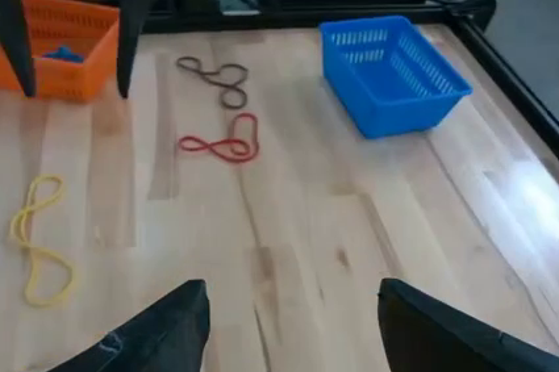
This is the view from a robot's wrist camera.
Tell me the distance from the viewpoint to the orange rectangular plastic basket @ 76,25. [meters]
0.50 m from the camera.
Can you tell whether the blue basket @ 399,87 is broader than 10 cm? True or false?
true
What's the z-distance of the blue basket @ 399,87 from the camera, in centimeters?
Looks like 52 cm.
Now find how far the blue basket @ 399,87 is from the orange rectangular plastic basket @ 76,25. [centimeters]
Roughly 39 cm in a straight line.
